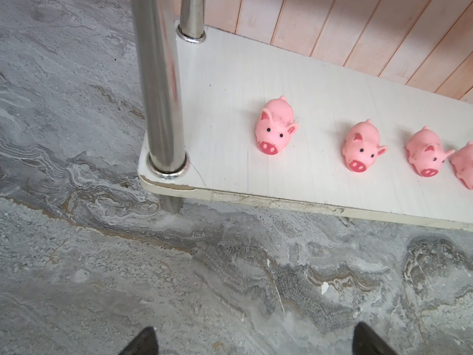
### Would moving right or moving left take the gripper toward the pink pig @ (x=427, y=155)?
right

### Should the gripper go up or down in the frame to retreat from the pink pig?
down

